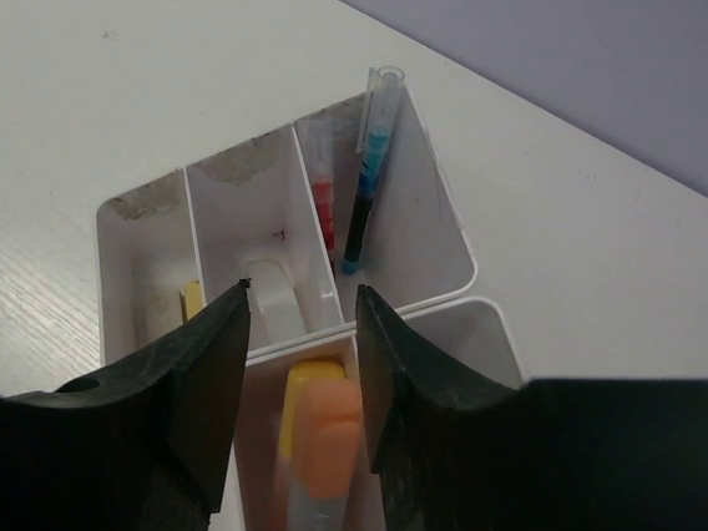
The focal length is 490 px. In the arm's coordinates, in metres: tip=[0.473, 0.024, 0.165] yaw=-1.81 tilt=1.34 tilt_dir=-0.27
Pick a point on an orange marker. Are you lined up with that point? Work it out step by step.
Orange marker: pixel (327, 431)
Going straight down, the gripper lands at: (292, 332)
Gap right in the picture ≈ 0.014 m
Gap up in the picture ≈ -0.035 m
Picture right, in the arm's axes = (cos(yaw), sin(yaw)) = (cos(-1.81), sin(-1.81)) = (-0.237, -0.972)
Picture up, in the arm's axes = (-sin(yaw), cos(yaw)) = (0.972, -0.237)
Move = gap right × picture right + gap up × picture up = 0.014 × (-0.237, -0.972) + (-0.035) × (0.972, -0.237) = (-0.037, -0.005) m
Target = tip + move = (0.473, 0.024) + (-0.037, -0.005) = (0.436, 0.019) m
Distance to move = √((-0.037)² + (-0.005)²) = 0.037 m
Lined up (within 0.02 m)? 0.037 ≥ 0.02, so no
